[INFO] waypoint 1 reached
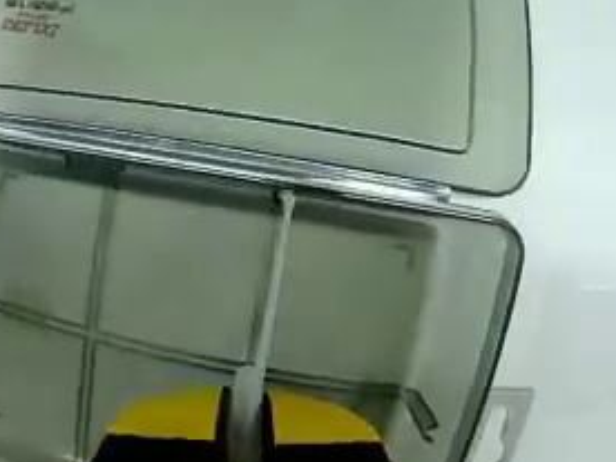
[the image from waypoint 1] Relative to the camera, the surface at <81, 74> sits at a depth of 11.1 centimetres.
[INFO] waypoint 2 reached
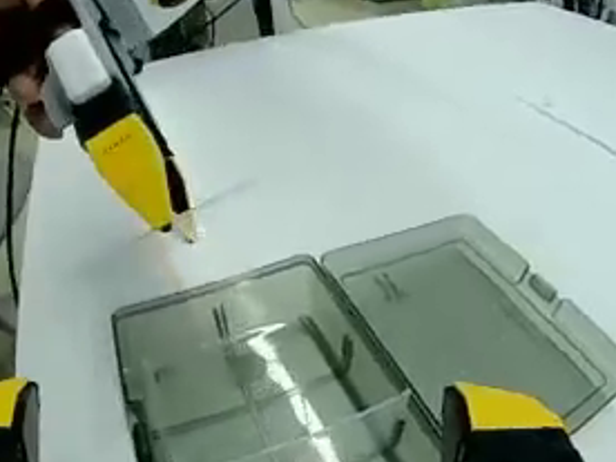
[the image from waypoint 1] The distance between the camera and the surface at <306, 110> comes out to 12.7 centimetres.
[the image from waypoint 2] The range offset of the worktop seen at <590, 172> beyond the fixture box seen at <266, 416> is 16.7 centimetres.
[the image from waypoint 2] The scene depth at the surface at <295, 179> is 42.1 centimetres.
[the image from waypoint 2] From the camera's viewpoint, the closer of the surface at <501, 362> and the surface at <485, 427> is the surface at <485, 427>.
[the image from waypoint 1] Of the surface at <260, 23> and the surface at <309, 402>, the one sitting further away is the surface at <260, 23>.
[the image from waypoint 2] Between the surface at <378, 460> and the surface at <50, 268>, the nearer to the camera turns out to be the surface at <378, 460>.
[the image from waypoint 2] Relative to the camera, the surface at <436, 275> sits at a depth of 28.8 centimetres.
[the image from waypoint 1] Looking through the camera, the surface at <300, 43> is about 12.8 centimetres away.
